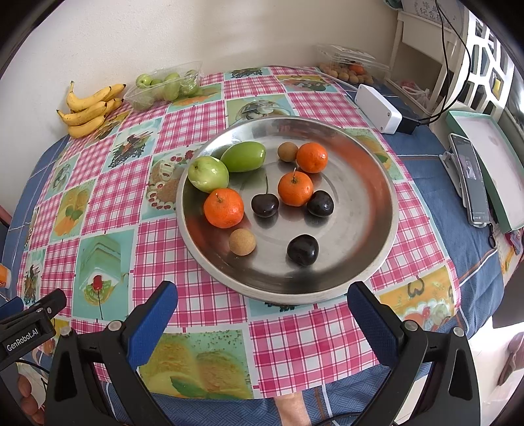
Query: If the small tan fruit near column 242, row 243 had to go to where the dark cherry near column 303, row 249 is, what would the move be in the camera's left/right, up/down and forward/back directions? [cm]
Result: right: 5.3 cm, then down: 0.5 cm, then back: 0.7 cm
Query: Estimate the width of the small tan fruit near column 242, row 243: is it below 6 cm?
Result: yes
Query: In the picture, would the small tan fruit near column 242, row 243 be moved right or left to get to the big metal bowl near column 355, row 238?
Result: right
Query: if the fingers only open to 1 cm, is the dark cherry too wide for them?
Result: yes
